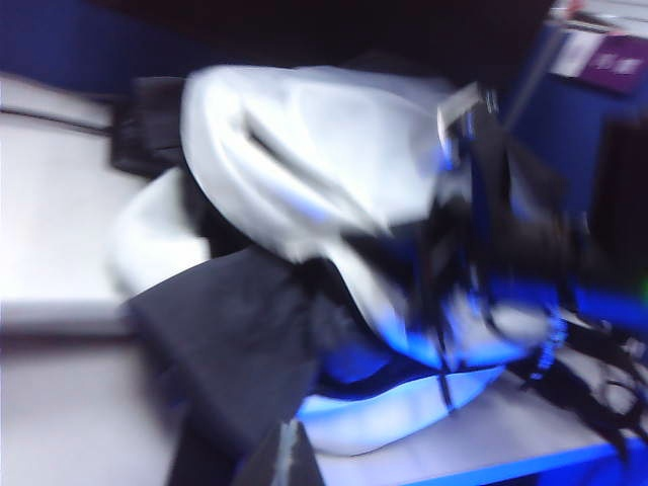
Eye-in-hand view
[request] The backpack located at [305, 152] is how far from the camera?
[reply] 30.6 cm
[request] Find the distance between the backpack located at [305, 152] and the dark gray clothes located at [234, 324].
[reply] 12.1 cm
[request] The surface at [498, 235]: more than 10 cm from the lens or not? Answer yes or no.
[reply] yes
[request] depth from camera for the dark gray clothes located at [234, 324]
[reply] 26.7 cm
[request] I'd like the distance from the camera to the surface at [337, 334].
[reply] 28.4 cm
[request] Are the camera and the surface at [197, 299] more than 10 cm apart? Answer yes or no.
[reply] yes
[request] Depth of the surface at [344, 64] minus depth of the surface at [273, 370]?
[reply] 26.1 cm
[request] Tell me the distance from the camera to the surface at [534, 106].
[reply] 93.1 cm
